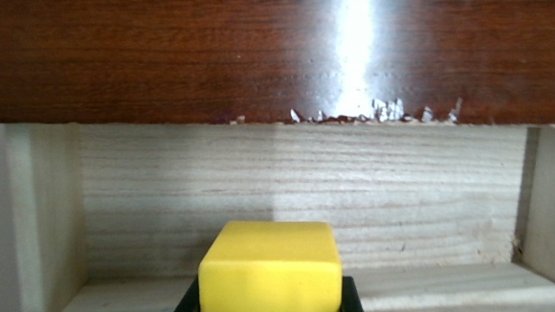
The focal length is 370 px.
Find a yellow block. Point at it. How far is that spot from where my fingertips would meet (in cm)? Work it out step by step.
Where the fingertips would meet: at (277, 296), depth ~ 16.4 cm
Yellow block: at (271, 275), depth ~ 12.6 cm
Forward = object depth - fingertip depth = 12.6 - 16.4 = -3.8 cm
Right of the fingertips ~ 0.0 cm
Down from the fingertips ~ -2.1 cm
Distance = sqrt(forward**2 + right**2 + down**2) = sqrt((-3.8)**2 + 0.0**2 + (-2.1)**2) = 4.3 cm
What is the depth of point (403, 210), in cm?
25.4
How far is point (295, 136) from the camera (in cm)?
23.5
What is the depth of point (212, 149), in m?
0.228
